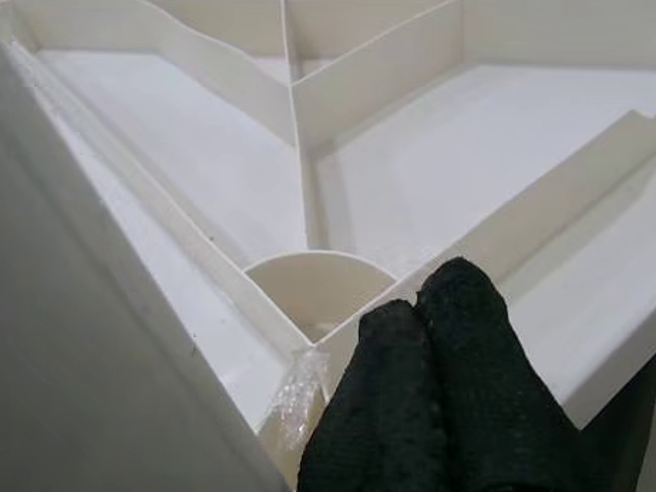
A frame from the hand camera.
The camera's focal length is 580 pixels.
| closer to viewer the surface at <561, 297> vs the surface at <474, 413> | The surface at <474, 413> |
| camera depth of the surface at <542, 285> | 7 inches |
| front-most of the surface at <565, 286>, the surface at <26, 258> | The surface at <26, 258> |
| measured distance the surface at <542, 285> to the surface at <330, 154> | 4 inches |
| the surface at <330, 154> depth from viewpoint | 10 inches |
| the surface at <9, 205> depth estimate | 3 inches |
